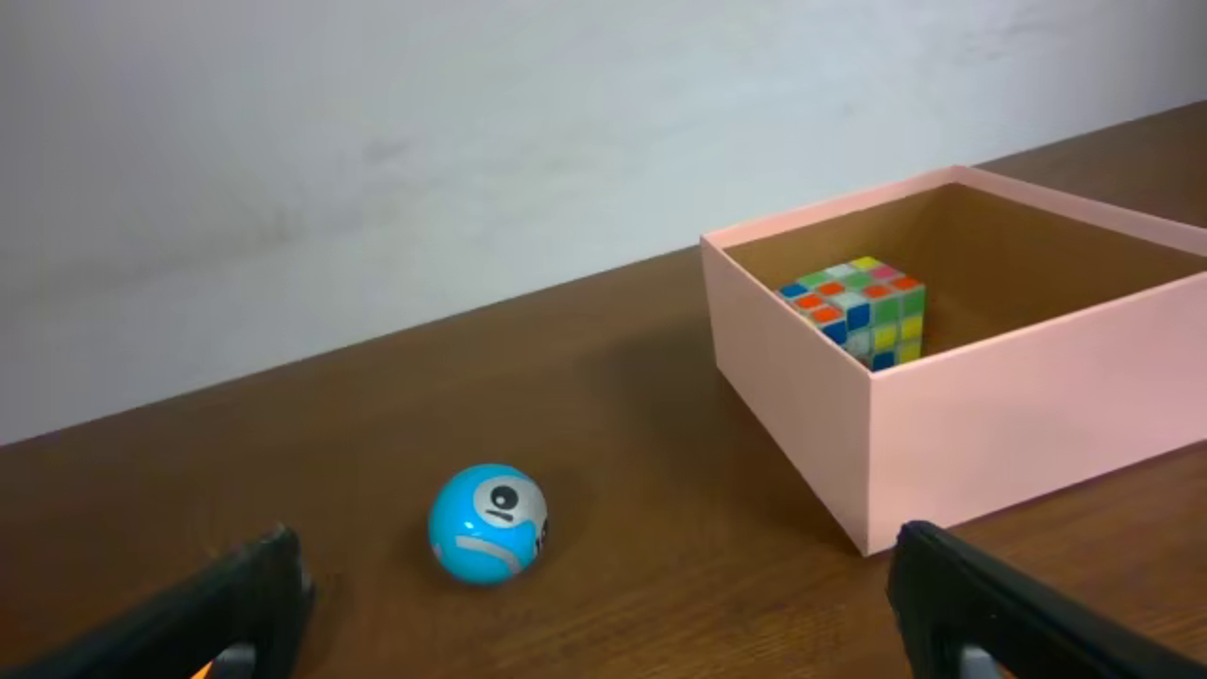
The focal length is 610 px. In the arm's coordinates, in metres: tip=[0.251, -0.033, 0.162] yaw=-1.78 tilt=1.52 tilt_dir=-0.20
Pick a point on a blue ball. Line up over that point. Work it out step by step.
Blue ball: at (487, 525)
Going straight down, the gripper lands: below the picture
Offset right in the picture ≈ -0.080 m
Offset up in the picture ≈ 0.139 m
Picture right, in the arm's axes = (cos(yaw), sin(yaw)) = (cos(-1.78), sin(-1.78)) = (-0.208, -0.978)
Picture up, in the arm's axes = (-sin(yaw), cos(yaw)) = (0.978, -0.208)
Move = offset right × picture right + offset up × picture up = -0.080 × (-0.208, -0.978) + 0.139 × (0.978, -0.208) = (0.153, 0.049) m
Target = tip + move = (0.251, -0.033) + (0.153, 0.049) = (0.404, 0.016) m
Length of the move = √(0.153² + 0.049²) = 0.161 m
Lined up already (within 0.02 m)? 0.161 ≥ 0.02, so no
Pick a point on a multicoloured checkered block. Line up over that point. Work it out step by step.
Multicoloured checkered block: at (860, 300)
Going straight down, the gripper lands: below the picture
Offset right in the picture ≈ 0.135 m
Offset up in the picture ≈ 0.266 m
Picture right, in the arm's axes = (cos(yaw), sin(yaw)) = (cos(-1.78), sin(-1.78)) = (-0.208, -0.978)
Picture up, in the arm's axes = (-sin(yaw), cos(yaw)) = (0.978, -0.208)
Move = offset right × picture right + offset up × picture up = 0.135 × (-0.208, -0.978) + 0.266 × (0.978, -0.208) = (0.232, -0.187) m
Target = tip + move = (0.251, -0.033) + (0.232, -0.187) = (0.483, -0.220) m
Length of the move = √(0.232² + (-0.187)²) = 0.298 m
Lined up already (within 0.02 m)? 0.298 ≥ 0.02, so no
